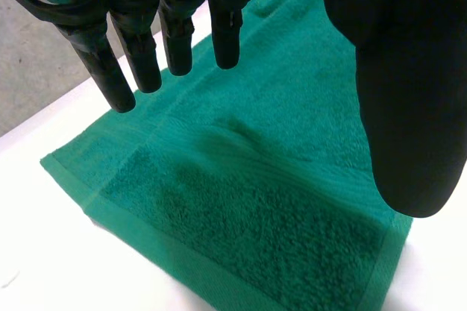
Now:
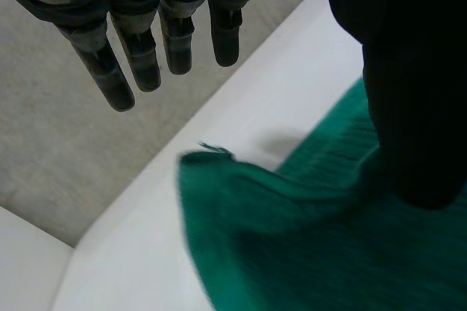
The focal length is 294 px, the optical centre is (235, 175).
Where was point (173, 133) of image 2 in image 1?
[27, 116]
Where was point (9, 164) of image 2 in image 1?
out of view
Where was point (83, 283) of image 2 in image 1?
out of view
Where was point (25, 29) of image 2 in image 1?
out of view
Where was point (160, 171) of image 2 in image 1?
[6, 144]
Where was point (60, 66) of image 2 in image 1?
out of view
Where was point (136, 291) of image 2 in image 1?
out of view
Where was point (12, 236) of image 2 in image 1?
out of view
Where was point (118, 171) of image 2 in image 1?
out of view
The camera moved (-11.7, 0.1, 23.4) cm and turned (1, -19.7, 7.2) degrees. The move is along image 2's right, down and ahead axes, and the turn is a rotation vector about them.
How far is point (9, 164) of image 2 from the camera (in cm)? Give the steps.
Same point in image 1: out of view, so can't triangulate
Estimated depth ≈ 48.5 cm
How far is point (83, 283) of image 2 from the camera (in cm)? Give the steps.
Same point in image 1: out of view, so can't triangulate
Estimated depth ≈ 36.3 cm
